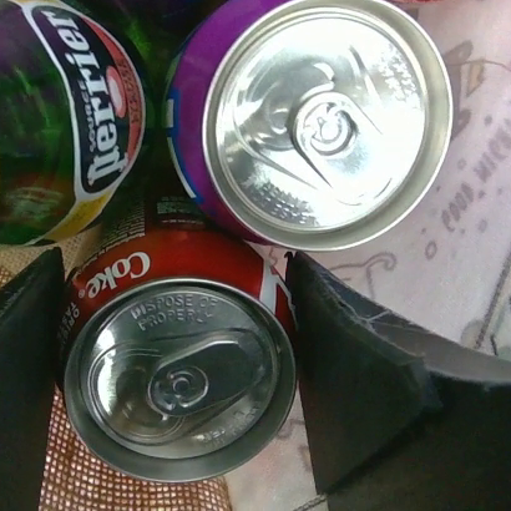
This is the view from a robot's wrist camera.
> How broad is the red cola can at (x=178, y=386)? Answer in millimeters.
The red cola can at (x=178, y=386): about 62 millimeters.
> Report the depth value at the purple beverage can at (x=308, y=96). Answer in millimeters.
Around 101 millimeters.
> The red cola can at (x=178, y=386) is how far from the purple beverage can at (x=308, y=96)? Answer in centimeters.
They're about 7.0 centimeters apart.
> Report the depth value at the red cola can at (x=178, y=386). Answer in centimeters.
Depth: 11.0 centimeters.
